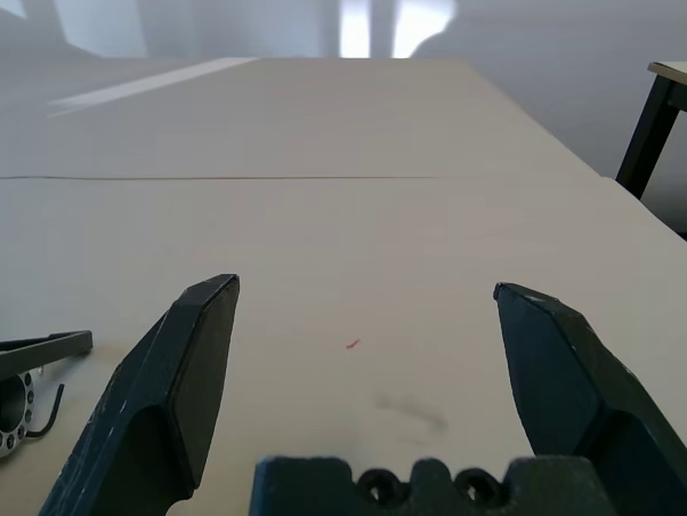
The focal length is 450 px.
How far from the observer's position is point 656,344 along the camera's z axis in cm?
21.1

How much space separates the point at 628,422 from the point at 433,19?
0.858 metres

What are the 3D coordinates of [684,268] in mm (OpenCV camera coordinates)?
(192, 6, 255)

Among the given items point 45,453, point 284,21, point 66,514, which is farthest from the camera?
point 284,21

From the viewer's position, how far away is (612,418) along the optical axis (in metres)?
0.076

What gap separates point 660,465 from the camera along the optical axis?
69 mm

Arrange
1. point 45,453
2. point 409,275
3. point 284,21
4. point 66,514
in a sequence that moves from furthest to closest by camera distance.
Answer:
point 284,21 → point 409,275 → point 45,453 → point 66,514

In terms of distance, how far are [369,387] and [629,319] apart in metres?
0.137

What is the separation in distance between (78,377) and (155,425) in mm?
156

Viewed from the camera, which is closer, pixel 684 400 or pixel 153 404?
pixel 153 404

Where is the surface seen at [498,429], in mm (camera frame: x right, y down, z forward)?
(61, 68, 178)

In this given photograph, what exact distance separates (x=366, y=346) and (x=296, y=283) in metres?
0.065

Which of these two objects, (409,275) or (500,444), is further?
(409,275)

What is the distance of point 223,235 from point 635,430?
268mm

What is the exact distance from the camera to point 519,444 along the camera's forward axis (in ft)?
0.567

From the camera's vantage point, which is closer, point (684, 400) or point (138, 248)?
point (684, 400)

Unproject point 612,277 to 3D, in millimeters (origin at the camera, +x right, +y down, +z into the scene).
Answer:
(150, 11, 252)

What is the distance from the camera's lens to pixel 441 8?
0.788 meters

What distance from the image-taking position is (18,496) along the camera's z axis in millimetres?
157

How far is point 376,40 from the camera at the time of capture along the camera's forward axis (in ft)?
2.645

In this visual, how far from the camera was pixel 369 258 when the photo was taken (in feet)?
0.917

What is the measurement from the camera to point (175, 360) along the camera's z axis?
0.267 feet

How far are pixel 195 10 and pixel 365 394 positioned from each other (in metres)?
0.793
